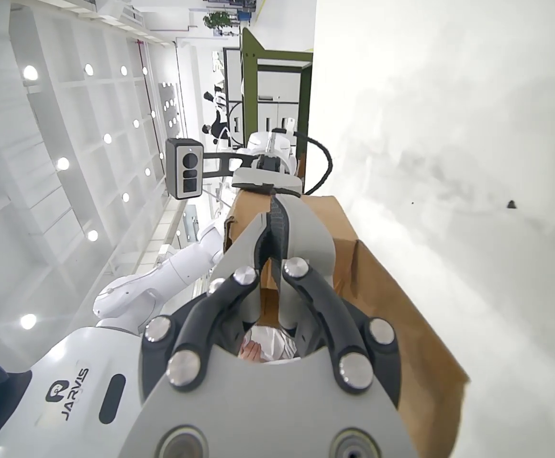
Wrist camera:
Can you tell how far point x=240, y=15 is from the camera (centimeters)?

390.7 centimeters

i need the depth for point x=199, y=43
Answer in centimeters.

490.2 centimeters

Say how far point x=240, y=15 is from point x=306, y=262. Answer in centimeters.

563.1 centimeters

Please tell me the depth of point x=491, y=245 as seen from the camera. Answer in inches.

7.7 inches

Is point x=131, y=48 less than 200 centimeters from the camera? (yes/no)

no

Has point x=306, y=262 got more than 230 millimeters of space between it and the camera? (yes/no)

no

